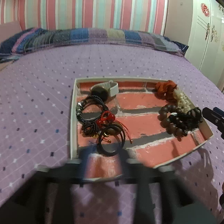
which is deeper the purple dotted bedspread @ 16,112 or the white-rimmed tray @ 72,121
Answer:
purple dotted bedspread
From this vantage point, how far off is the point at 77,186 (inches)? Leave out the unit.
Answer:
4.8
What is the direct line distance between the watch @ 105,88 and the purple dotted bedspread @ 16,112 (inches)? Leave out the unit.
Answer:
9.8
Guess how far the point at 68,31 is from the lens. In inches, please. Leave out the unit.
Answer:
28.3
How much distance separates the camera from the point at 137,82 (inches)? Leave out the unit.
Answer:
12.3
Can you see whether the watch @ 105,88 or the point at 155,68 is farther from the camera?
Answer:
point at 155,68
